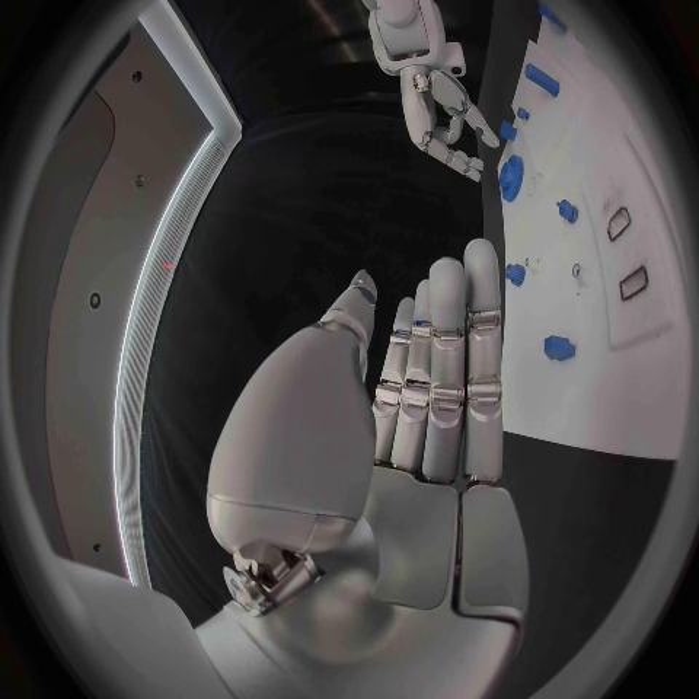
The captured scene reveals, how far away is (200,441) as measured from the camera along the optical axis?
2.079 ft

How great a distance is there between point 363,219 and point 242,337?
553 mm

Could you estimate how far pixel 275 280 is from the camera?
2.175 ft

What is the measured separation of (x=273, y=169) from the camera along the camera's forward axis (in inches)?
30.42

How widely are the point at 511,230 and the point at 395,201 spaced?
0.547 meters

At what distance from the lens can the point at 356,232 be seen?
25.32 inches

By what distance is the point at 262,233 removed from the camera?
2.331 feet

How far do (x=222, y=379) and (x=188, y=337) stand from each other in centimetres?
29.5

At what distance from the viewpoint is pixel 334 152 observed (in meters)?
0.724

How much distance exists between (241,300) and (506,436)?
32.05 inches

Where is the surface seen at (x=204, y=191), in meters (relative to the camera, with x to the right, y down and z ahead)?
(-0.882, -0.779, 0.836)

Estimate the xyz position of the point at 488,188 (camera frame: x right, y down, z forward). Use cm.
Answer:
(25.8, -25.0, 26.9)

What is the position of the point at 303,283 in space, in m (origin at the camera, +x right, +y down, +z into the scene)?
(-0.164, -0.190, 0.643)

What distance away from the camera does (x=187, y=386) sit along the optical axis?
0.683 m

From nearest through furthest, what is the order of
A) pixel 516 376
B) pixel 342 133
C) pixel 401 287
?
pixel 516 376, pixel 401 287, pixel 342 133

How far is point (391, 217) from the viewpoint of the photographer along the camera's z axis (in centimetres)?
63.1

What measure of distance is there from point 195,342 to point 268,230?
0.495 metres

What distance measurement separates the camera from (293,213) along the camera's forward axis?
0.700 m

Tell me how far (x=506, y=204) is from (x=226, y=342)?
85.4 centimetres

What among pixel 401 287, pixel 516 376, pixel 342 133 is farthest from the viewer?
pixel 342 133

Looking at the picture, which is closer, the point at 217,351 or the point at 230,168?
the point at 217,351

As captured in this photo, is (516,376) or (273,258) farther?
(273,258)
